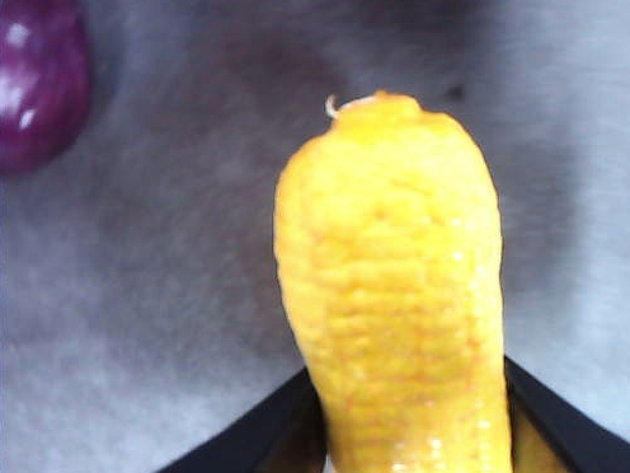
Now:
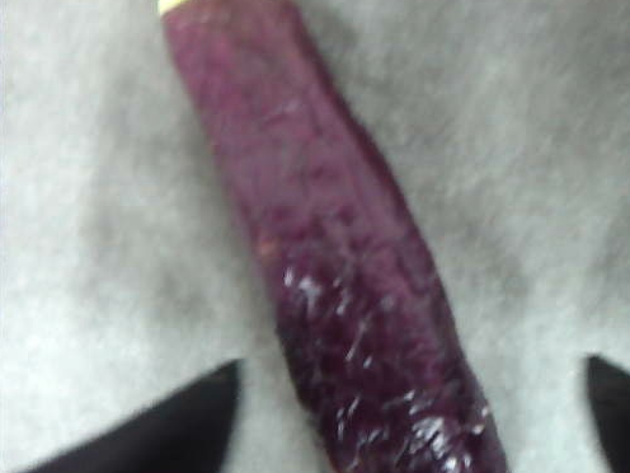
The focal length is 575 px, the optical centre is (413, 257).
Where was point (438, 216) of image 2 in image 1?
out of view
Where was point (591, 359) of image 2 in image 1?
on the gripper
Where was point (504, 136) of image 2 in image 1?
out of view
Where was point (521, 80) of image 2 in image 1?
out of view
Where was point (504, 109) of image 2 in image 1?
out of view
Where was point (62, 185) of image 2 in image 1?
out of view
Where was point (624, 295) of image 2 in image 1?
out of view
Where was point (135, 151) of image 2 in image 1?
out of view
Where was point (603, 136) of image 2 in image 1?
out of view
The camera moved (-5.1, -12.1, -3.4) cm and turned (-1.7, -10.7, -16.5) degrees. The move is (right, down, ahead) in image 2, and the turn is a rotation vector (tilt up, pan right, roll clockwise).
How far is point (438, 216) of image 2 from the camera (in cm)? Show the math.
In image 1: out of view, so can't triangulate
Depth by eye ≈ 15.2 cm
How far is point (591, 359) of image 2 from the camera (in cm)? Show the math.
In image 1: it moves with the camera, so can't triangulate
Depth by eye ≈ 13.1 cm
